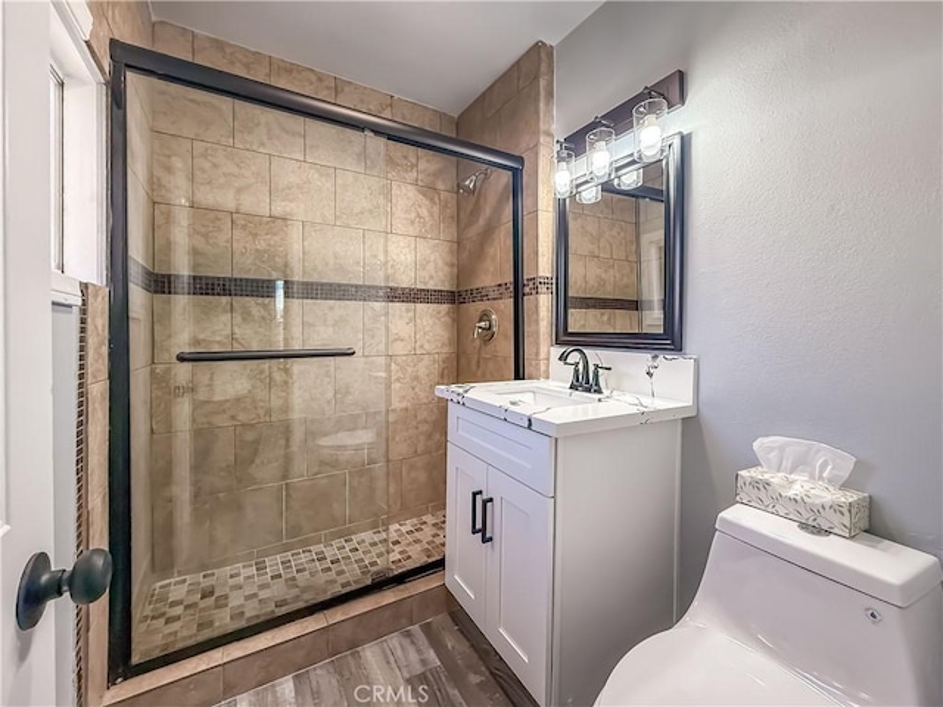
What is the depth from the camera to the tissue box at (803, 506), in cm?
98.7
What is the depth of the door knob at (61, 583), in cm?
42.1
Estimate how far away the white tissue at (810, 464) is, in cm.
105.5
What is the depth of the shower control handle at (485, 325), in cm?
219.7
